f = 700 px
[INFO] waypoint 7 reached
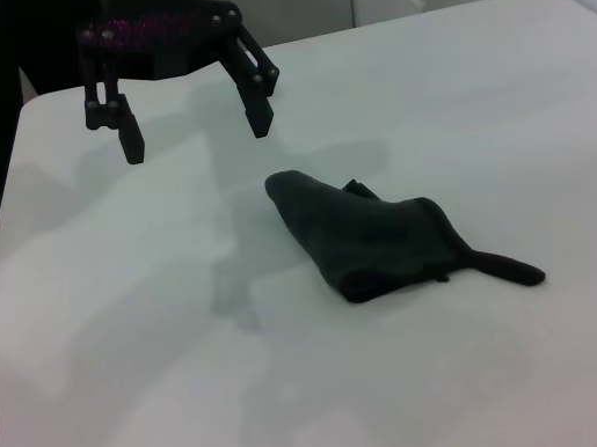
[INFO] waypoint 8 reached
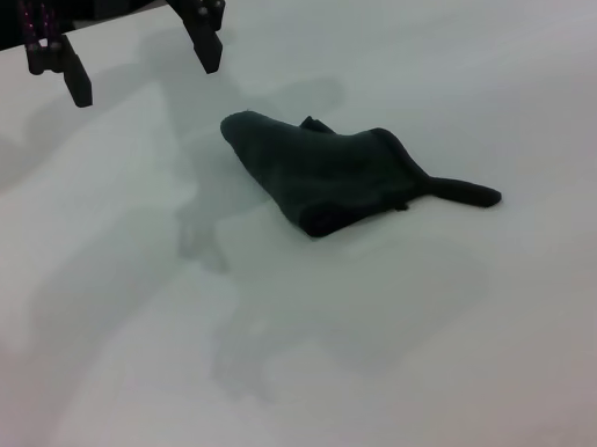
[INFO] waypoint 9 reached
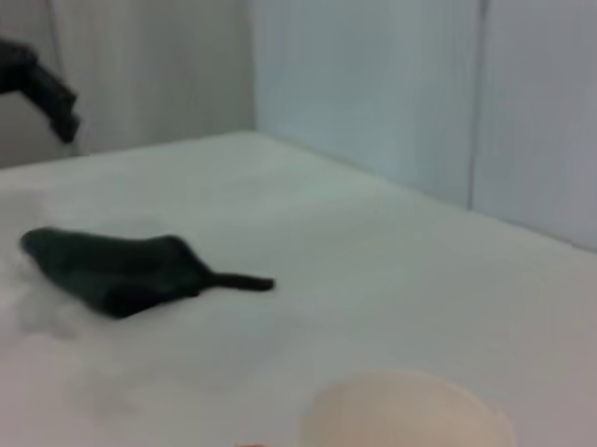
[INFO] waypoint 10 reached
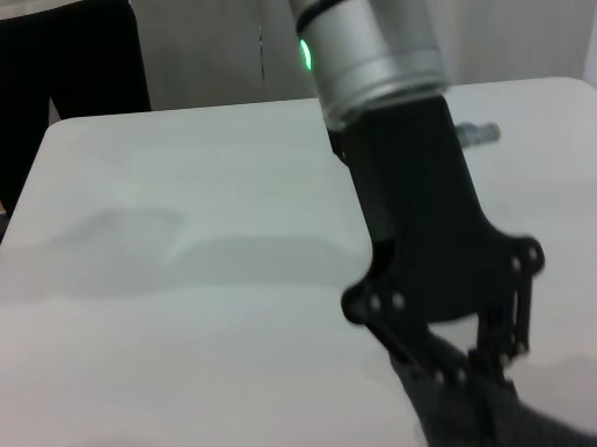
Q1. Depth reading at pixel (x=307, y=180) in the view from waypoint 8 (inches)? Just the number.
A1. 17.3

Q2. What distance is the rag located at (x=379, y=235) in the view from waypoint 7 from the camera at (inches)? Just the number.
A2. 17.5

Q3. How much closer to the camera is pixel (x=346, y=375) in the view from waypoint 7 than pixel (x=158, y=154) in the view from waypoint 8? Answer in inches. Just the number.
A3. 5.3

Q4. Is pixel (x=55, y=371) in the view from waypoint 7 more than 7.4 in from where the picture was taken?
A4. Yes.

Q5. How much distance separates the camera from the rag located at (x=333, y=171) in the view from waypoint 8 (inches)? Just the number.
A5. 17.4

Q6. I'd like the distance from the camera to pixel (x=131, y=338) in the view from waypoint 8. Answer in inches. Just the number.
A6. 15.3

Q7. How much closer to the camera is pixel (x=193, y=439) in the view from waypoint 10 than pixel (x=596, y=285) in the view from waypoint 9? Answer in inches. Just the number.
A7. 5.6

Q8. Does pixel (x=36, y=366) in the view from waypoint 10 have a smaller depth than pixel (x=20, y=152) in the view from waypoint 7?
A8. Yes.

